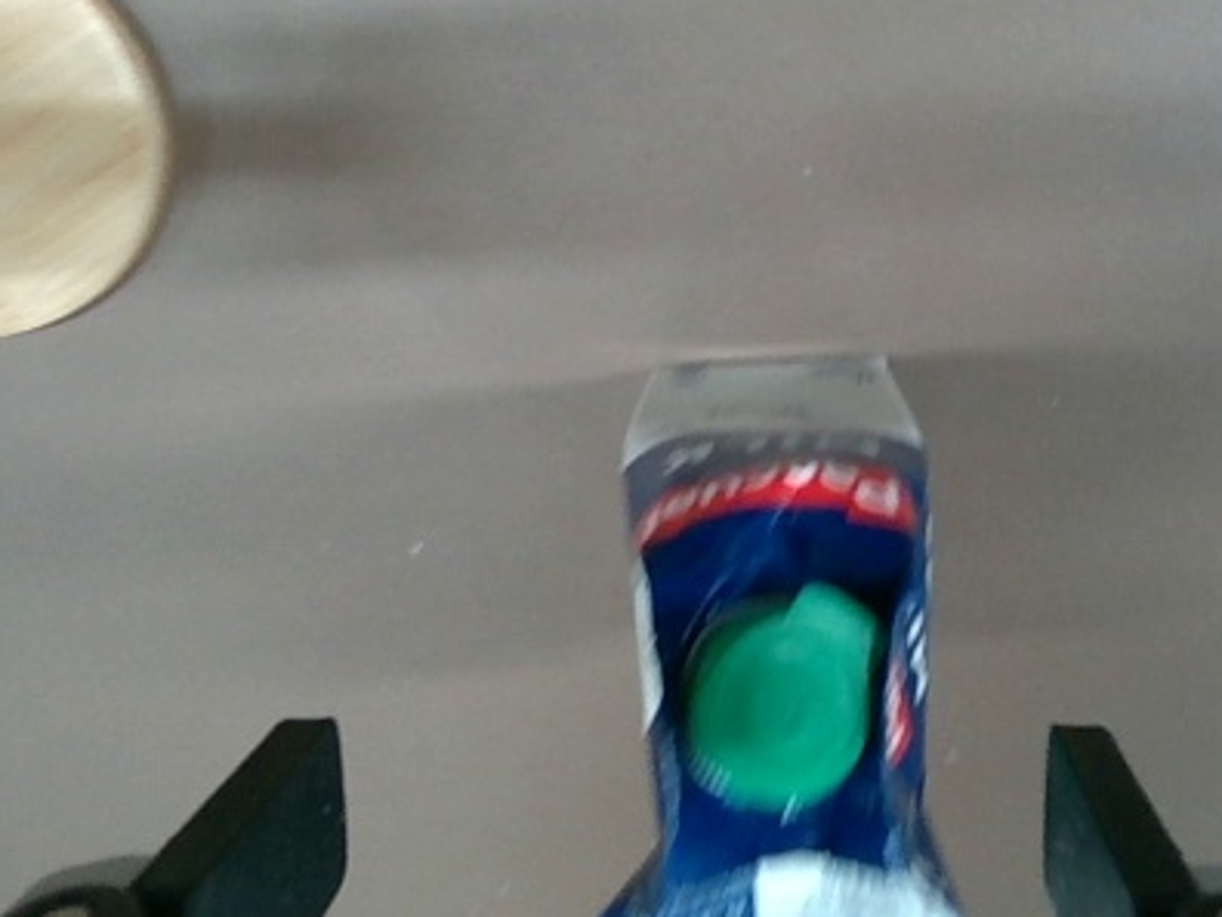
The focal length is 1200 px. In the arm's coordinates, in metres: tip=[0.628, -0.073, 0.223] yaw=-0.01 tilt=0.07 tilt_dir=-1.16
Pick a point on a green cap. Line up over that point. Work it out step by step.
Green cap: pixel (776, 686)
Where the gripper would land: (700, 697)
Error right in the image ≈ 0.012 m
Error up in the image ≈ 0.001 m
Image right, in the arm's axes = (cos(yaw), sin(yaw)) = (cos(-0.01), sin(-0.01)) = (1.000, -0.010)
Image up, in the arm's axes = (-sin(yaw), cos(yaw)) = (0.010, 1.000)
Move = error right × image right + error up × image up = 0.012 × (1.000, -0.010) + 0.001 × (0.010, 1.000) = (0.012, 0.001) m
Goal = tip + move = (0.628, -0.073) + (0.012, 0.001) = (0.640, -0.072) m
Length of the move = √(0.012² + 0.001²) = 0.012 m
Lined up before moving (within 0.02 m)? 0.012 < 0.02, so yes
